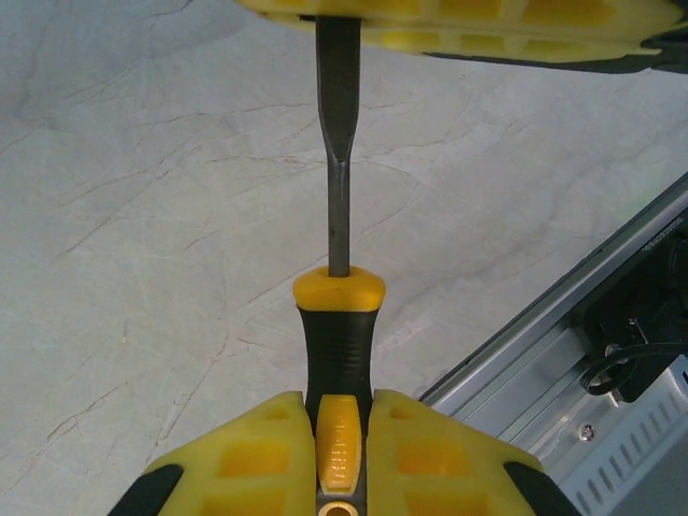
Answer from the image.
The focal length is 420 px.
Next: the yellow-and-black screwdriver located at (339, 290) or the point at (94, 183), which is closer to the camera? yellow-and-black screwdriver located at (339, 290)
10 cm — is the point at (545, 229) closer than that to the camera? no
Which lies at the greater depth: the point at (41, 423) or the point at (342, 483)? point at (41, 423)
Distance of the point at (317, 370) from the lens in cm? Just the number. 7.9
Is distance camera to the point at (445, 224) smaller than 40 cm? yes
Estimate depth: the point at (245, 291). Answer in cm. Just the number. 20.5
distance from the point at (445, 224) to the yellow-and-black screwdriver located at (339, 290) in cm? Just the number. 17.9
If you measured straight from the point at (41, 423) to the point at (317, 370) with a ruler, what would you get in cm? Just the number. 16.2
